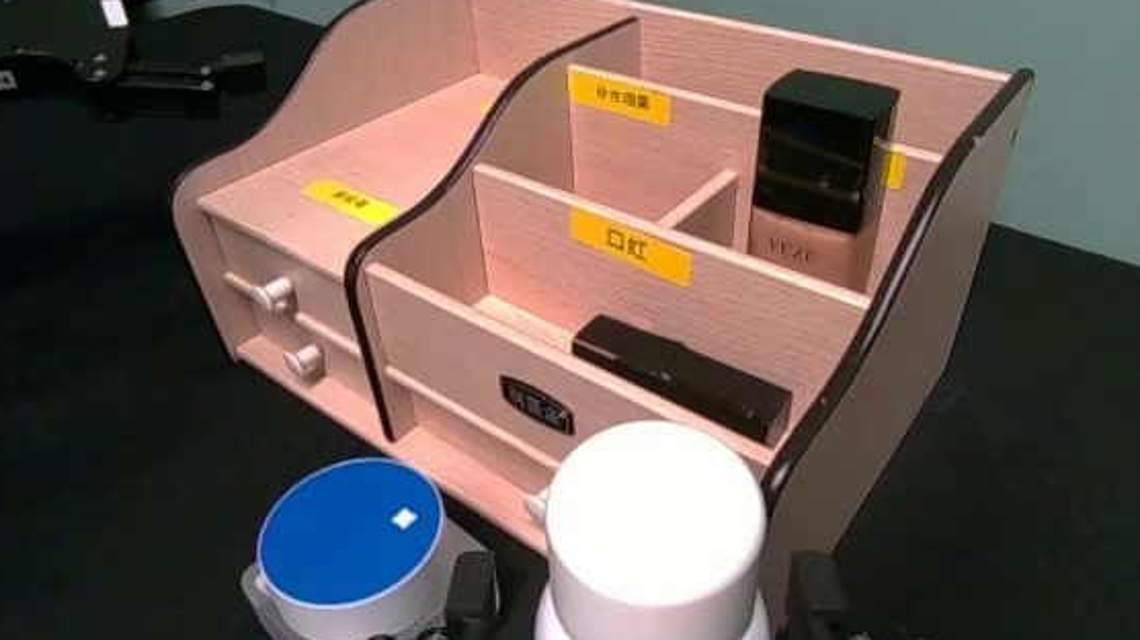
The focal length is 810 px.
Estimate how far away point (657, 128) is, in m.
0.317
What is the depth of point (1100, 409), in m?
0.339
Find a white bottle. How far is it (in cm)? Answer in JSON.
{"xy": [655, 628], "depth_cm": 12.0}
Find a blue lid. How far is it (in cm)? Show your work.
Position in the image: (357, 526)
Edges: (258, 562), (439, 502)
Size in the image = sqrt((439 - 258)^2 + (562 - 502)^2) = 191 px
True size ≈ 5.2 cm
Depth = focal length * true size / size in the image = 810 * 5.2 / 191 = 22.1 cm
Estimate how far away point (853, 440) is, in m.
0.244
